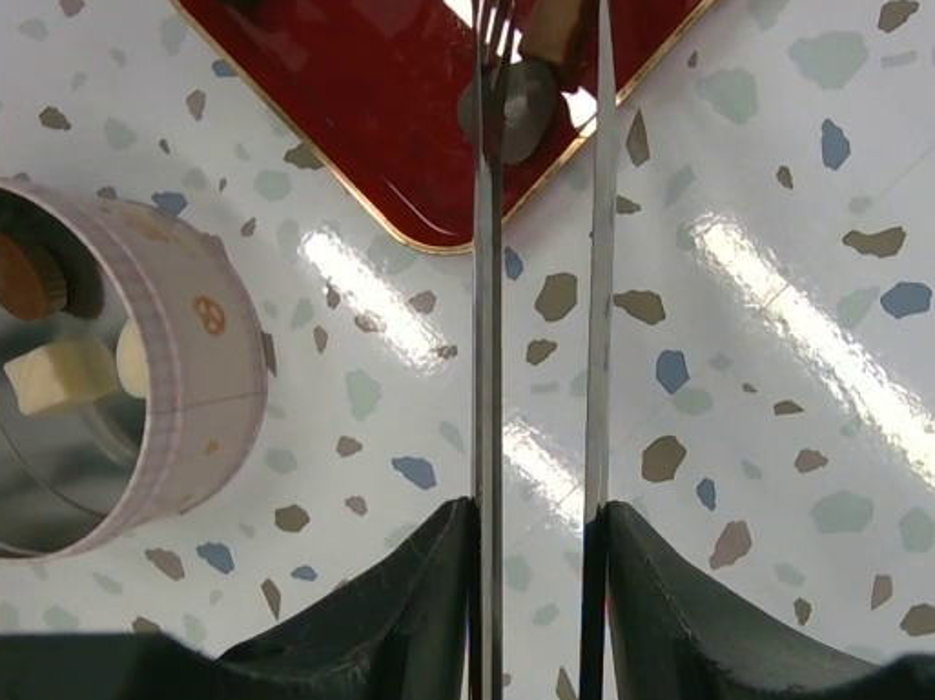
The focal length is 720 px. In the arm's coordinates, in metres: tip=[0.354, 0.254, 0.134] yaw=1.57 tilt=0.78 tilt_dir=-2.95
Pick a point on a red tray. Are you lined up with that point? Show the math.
Red tray: pixel (361, 64)
Going straight down, the gripper lands at: (604, 443)
Error right in the image ~ -0.089 m
Error up in the image ~ 0.139 m
Image right, in the arm's axes = (cos(yaw), sin(yaw)) = (cos(1.57), sin(1.57)) = (0.001, 1.000)
Image up, in the arm's axes = (-sin(yaw), cos(yaw)) = (-1.000, 0.001)
Move = error right * image right + error up * image up = -0.089 * (0.001, 1.000) + 0.139 * (-1.000, 0.001) = (-0.139, -0.089) m
Target = tip + move = (0.354, 0.254) + (-0.139, -0.089) = (0.215, 0.165) m
Distance to move = sqrt((-0.139)**2 + (-0.089)**2) = 0.165 m
Lined up (within 0.02 m)? 0.165 >= 0.02, so no
